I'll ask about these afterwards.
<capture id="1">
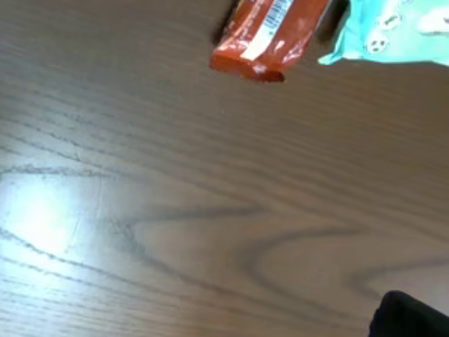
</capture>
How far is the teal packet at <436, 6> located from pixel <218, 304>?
Somewhere around 249 millimetres.
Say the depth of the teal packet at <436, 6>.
281 millimetres from the camera.
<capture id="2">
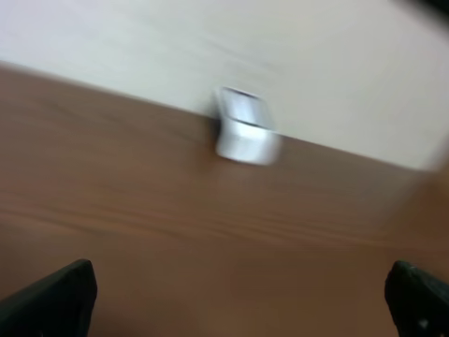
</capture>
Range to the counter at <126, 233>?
Depth: 313 millimetres.
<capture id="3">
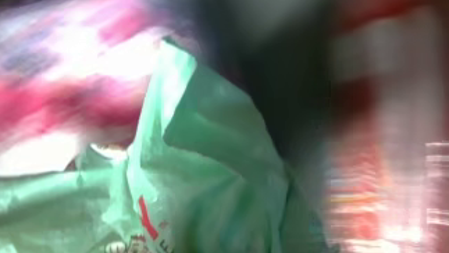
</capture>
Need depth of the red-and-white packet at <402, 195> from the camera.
Around 220 millimetres.
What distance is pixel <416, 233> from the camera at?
Estimated at 224 millimetres.
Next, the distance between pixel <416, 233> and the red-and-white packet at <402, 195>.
Roughly 22 millimetres.
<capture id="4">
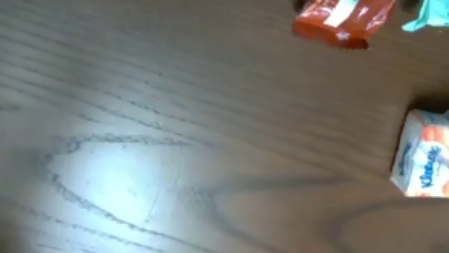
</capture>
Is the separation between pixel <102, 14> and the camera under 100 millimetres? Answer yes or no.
no
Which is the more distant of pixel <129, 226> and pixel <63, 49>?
Pixel <129, 226> is further.
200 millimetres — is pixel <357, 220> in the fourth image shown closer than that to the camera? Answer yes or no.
no
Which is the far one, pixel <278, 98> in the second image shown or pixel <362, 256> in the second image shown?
Pixel <278, 98> in the second image shown is further.
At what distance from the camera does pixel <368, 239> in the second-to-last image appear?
It's roughly 224 millimetres from the lens.
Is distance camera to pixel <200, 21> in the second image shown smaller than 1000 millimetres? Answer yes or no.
yes
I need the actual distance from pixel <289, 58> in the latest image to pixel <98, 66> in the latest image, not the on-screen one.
115 millimetres or so.
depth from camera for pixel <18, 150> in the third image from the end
348 millimetres from the camera.
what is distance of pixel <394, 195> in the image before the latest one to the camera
Looks like 220 millimetres.
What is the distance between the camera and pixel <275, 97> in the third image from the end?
Depth: 669 millimetres.
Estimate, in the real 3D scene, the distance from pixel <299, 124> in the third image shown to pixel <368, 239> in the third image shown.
Roughly 68 millimetres.
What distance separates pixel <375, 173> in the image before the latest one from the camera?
217 millimetres.
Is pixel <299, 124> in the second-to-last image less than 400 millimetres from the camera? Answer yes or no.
yes
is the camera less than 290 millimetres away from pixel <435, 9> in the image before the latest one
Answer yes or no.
yes
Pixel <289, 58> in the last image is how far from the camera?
Its depth is about 307 millimetres.
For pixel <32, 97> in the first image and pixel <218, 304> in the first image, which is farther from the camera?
pixel <218, 304> in the first image
